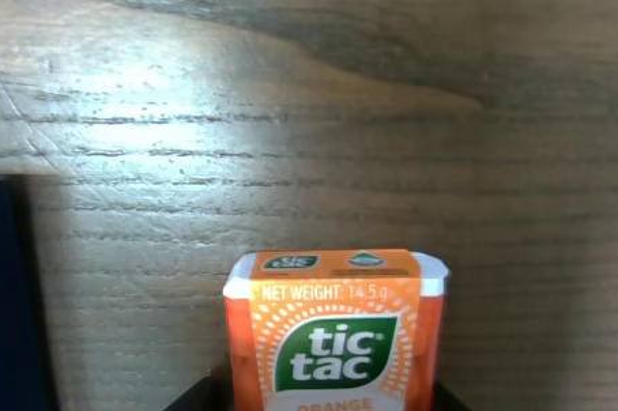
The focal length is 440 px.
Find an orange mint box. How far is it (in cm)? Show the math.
Location: (335, 310)
Endpoints: (233, 368), (434, 368)
Size in the image = 434 - 233 = 201 px
Real size ~ 3.5 cm
Distance from the camera = focal length * real size / size in the image = 440 * 3.5 / 201 = 7.7 cm
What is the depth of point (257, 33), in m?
0.08
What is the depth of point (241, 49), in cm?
7.6
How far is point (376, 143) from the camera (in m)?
0.08
